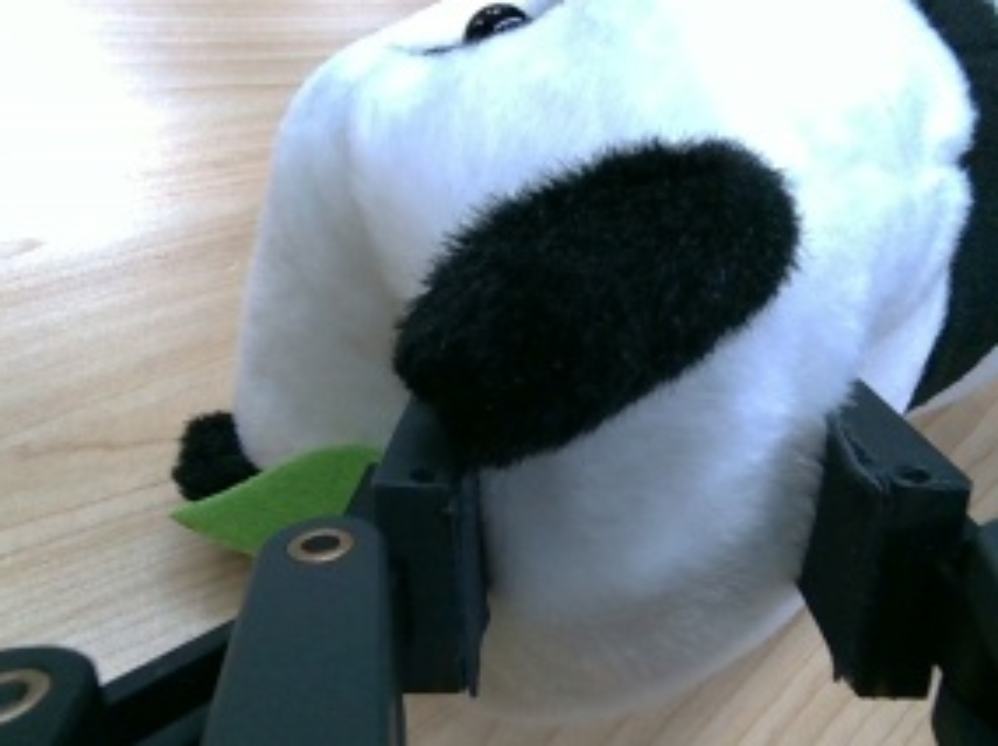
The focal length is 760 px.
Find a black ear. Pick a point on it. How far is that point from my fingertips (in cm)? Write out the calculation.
Where the fingertips would meet: pixel (621, 460), depth: about 11.4 cm
Black ear: pixel (593, 299), depth: about 9.2 cm
Forward = object depth - fingertip depth = 9.2 - 11.4 = -2.2 cm
Right of the fingertips: about -0.5 cm
Down from the fingertips: about -2.1 cm
Distance = sqrt(forward^2 + right^2 + down^2) = sqrt((-2.2)^2 + (-0.5)^2 + (-2.1)^2) = 3.1 cm
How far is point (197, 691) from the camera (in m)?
0.07
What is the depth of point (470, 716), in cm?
15.5
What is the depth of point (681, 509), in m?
0.09
